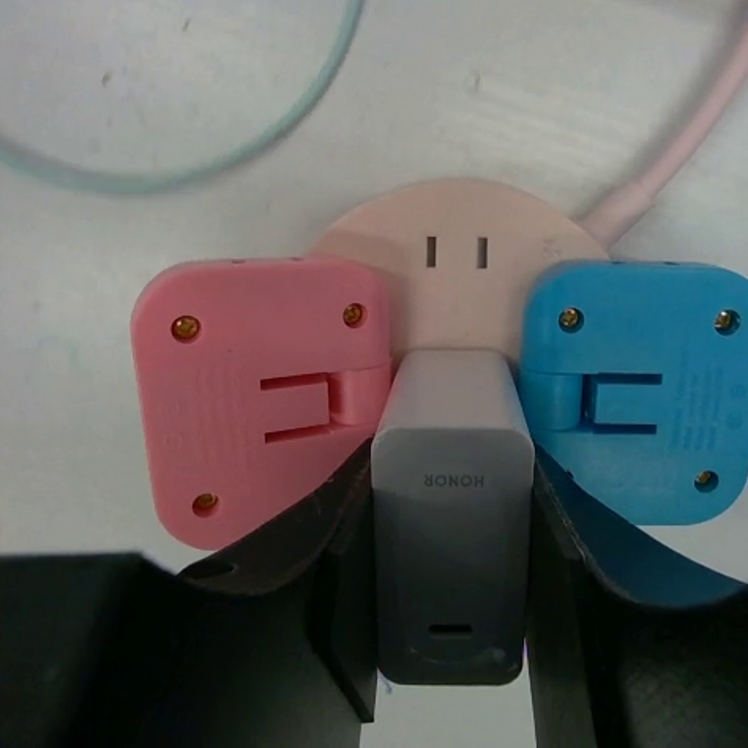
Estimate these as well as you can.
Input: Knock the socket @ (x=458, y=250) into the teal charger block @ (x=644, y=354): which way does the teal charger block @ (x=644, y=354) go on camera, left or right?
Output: right
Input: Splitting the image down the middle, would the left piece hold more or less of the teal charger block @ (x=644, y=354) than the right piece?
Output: less
